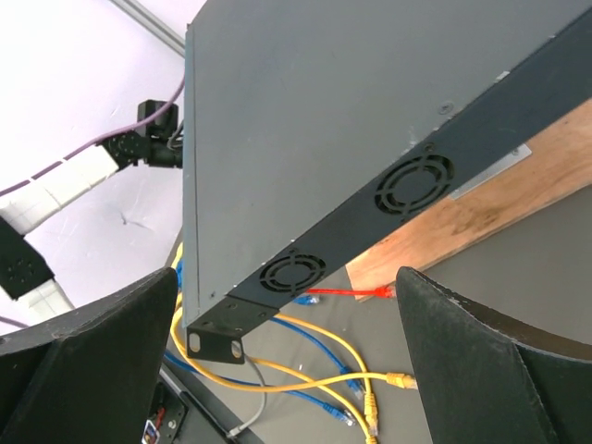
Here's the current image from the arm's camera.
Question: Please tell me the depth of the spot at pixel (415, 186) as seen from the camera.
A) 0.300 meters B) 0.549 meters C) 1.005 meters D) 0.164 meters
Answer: D

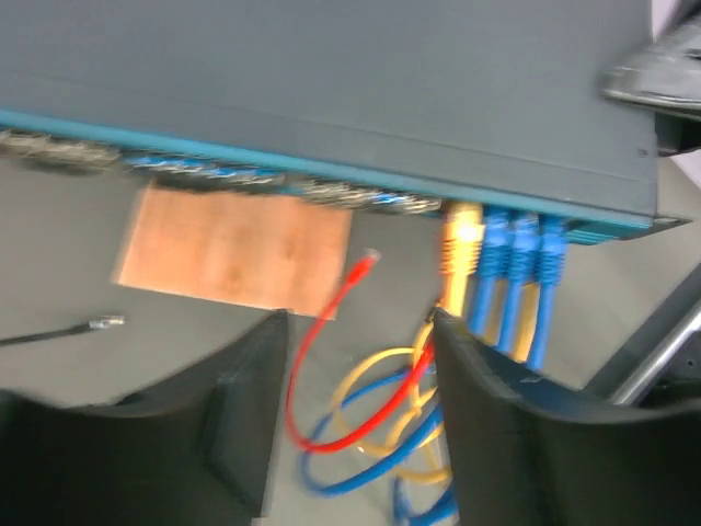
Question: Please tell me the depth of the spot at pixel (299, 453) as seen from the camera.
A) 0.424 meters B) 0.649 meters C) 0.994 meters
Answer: A

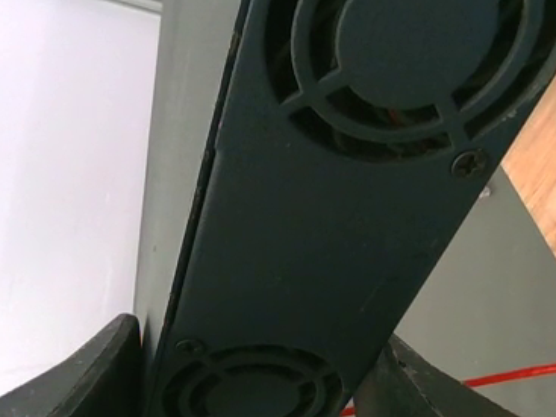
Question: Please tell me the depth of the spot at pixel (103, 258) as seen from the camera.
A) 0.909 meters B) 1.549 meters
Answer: A

